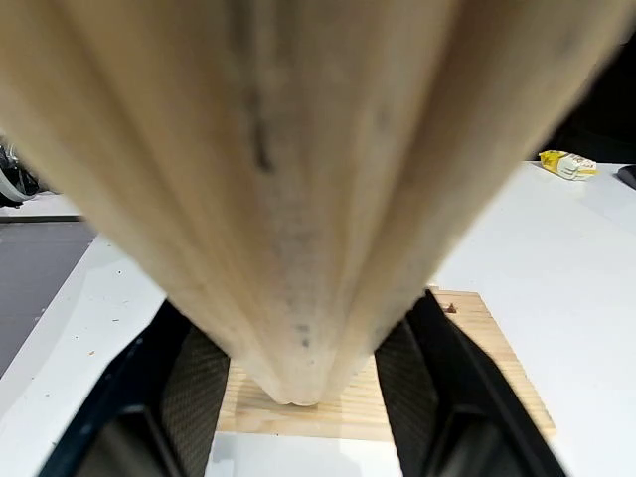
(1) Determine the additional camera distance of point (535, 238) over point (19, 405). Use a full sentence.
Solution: The distance from the camera to point (535, 238) exceeds that to point (19, 405) by 22.7 cm.
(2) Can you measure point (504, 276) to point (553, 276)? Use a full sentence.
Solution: Going straight from point (504, 276) to point (553, 276) covers 6.4 cm.
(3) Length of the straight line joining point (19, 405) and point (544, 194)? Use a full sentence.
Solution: The 3D distance between point (19, 405) and point (544, 194) comes to 77.3 cm.
